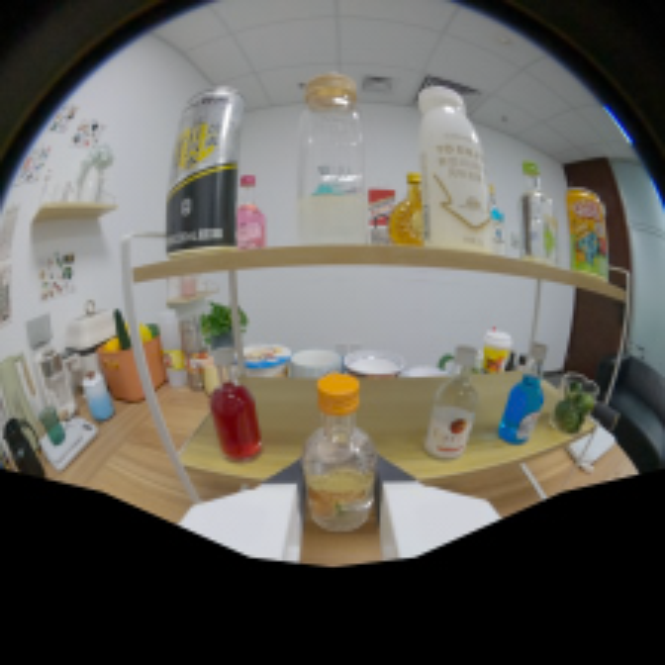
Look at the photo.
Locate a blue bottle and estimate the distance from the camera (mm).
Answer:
column 521, row 408, 185 mm
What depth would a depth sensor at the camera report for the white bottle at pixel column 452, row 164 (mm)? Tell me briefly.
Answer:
Around 131 mm.
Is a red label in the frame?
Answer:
Yes
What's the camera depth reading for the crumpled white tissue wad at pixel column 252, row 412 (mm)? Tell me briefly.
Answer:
I don't see the crumpled white tissue wad anywhere in the frame.
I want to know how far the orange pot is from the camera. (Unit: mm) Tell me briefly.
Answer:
Somewhere near 495 mm.
